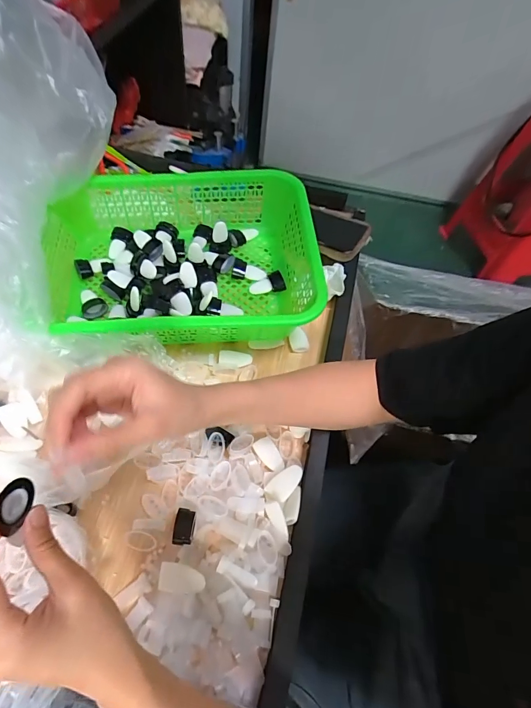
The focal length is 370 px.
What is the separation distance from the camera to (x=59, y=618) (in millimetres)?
190

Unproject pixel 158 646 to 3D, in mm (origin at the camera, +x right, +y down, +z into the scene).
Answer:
(-94, 255, 293)

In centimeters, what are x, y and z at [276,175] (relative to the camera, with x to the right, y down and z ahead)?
(1.1, -24.9, 55.9)

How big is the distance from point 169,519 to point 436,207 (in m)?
1.916

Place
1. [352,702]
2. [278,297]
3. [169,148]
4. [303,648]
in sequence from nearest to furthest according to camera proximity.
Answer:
[352,702] → [303,648] → [278,297] → [169,148]

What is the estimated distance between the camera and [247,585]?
33.1 cm

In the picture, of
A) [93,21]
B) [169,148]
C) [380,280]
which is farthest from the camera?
[169,148]

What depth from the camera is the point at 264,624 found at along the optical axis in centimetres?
31.4

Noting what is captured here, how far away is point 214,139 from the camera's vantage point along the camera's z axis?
4.795 feet

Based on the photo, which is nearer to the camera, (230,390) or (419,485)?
(230,390)

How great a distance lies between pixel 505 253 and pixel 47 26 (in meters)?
1.493

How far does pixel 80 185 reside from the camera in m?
0.526

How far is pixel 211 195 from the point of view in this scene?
575mm

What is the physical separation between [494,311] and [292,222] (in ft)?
1.364

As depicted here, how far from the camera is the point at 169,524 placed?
1.169ft

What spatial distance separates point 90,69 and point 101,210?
0.163m

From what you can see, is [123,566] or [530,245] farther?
[530,245]

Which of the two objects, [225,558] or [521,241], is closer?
[225,558]

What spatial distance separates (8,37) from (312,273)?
413mm

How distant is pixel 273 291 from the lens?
0.542 metres

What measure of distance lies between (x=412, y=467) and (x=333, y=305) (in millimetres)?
240

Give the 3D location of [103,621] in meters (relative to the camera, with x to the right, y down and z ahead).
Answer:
(-0.099, 0.164, 0.204)

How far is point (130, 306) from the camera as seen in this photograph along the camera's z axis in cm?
48.8
